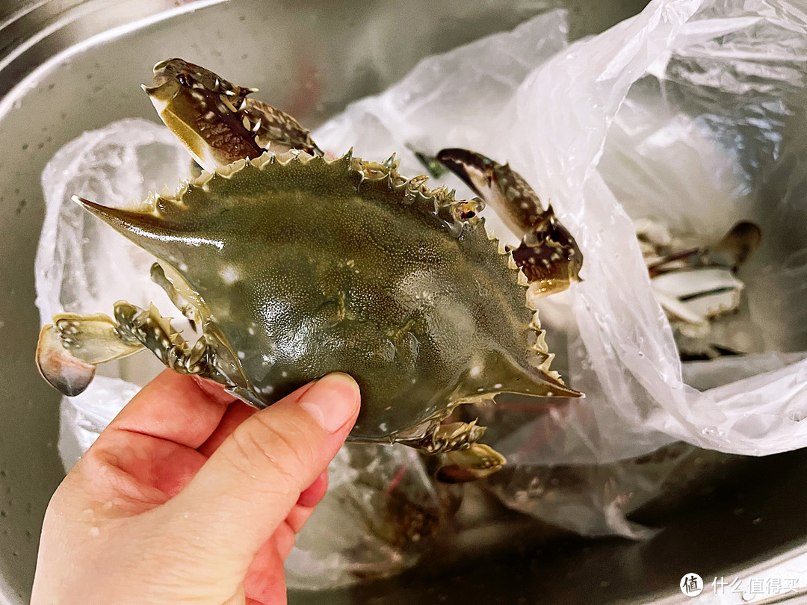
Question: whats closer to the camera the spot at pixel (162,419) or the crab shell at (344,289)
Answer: crab shell at (344,289)

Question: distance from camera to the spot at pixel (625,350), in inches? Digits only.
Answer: 10.6

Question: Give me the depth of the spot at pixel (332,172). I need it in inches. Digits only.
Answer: 7.4

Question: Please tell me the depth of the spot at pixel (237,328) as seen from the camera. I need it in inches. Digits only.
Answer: 8.0

